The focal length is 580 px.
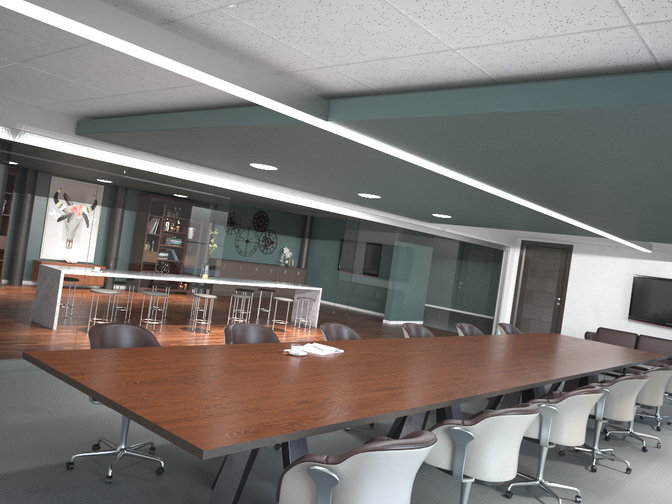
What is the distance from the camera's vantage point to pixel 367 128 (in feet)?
10.1

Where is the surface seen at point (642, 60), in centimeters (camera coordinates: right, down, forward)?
(109, -68, 207)

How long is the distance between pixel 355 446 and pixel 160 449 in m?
1.37

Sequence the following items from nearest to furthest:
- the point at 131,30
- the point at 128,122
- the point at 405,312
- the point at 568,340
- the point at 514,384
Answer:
1. the point at 131,30
2. the point at 514,384
3. the point at 128,122
4. the point at 568,340
5. the point at 405,312

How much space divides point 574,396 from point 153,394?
8.06ft

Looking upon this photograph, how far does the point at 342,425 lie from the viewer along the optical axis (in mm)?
2278

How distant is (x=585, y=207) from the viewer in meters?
4.88

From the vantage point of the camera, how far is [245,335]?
4.15 meters

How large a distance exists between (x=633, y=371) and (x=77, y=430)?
27.4 feet

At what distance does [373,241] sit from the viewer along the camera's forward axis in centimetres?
843

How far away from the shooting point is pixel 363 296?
838 cm

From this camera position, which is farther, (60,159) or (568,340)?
(568,340)

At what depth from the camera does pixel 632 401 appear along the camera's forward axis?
4.44 metres

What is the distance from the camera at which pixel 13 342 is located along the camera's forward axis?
15.9ft

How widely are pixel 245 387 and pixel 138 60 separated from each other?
175cm

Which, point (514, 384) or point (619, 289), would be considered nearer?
point (514, 384)

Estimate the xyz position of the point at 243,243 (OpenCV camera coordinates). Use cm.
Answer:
(-225, -22, 1417)

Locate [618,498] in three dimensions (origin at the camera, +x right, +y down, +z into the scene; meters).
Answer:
(1.89, 1.65, 3.89)

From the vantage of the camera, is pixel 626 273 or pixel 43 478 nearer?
pixel 43 478

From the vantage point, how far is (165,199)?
5786 mm

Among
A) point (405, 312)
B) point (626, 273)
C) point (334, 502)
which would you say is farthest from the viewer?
point (626, 273)

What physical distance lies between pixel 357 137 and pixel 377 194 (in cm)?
296

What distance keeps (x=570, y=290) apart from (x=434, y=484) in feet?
27.8
